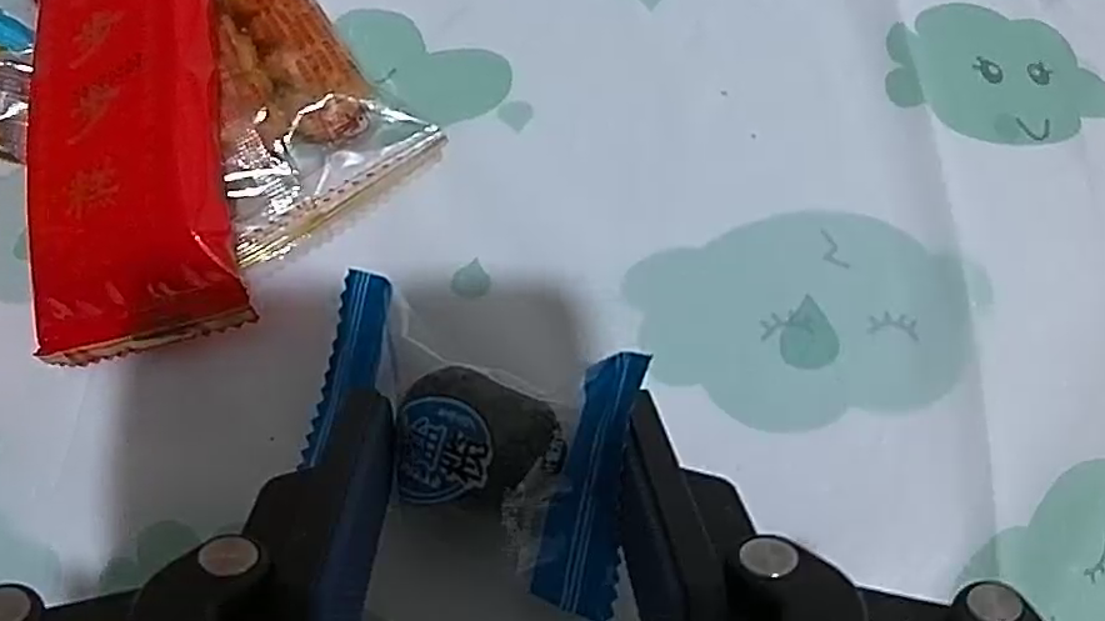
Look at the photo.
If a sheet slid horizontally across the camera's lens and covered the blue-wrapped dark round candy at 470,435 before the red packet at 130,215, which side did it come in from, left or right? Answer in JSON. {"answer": "right"}
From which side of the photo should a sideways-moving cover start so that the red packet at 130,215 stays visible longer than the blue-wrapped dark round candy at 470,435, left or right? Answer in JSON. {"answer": "right"}
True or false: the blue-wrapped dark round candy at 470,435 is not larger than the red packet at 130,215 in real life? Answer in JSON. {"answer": "true"}
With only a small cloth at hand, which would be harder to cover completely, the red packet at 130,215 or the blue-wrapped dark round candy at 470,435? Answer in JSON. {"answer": "the red packet"}
